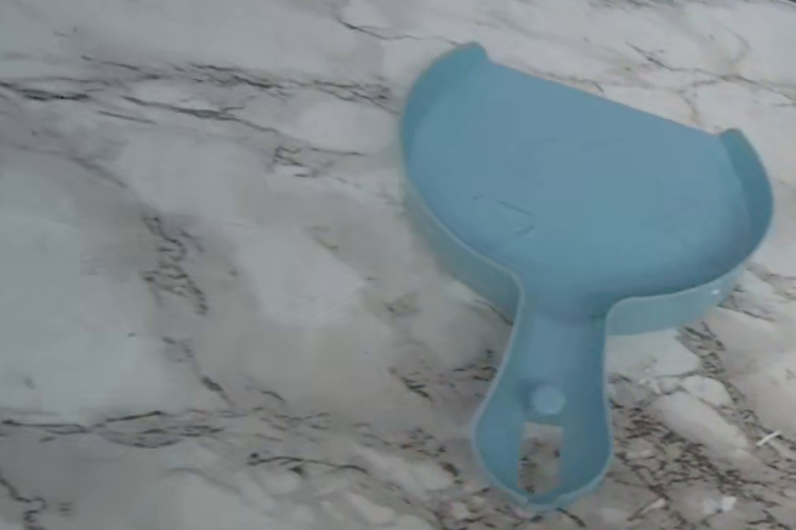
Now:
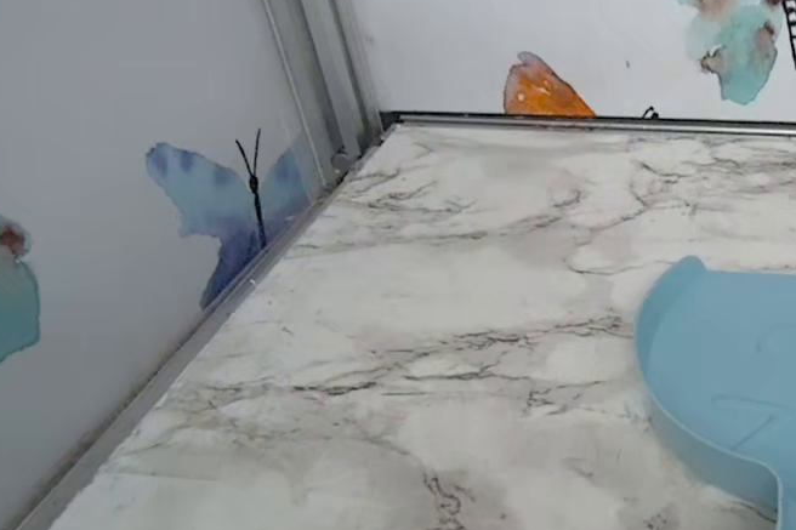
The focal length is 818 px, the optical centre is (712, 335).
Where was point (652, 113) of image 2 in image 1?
out of view
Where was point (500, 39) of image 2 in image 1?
out of view
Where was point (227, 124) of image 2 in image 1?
out of view
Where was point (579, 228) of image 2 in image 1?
out of view
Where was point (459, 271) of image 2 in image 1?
out of view
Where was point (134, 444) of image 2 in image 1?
out of view
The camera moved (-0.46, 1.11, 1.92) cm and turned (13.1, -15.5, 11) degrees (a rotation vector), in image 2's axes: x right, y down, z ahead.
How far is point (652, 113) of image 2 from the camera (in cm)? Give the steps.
In image 1: out of view, so can't triangulate
Depth by eye ≈ 50.5 cm
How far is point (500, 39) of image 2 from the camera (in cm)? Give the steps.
In image 1: out of view, so can't triangulate
Depth by eye ≈ 48.7 cm
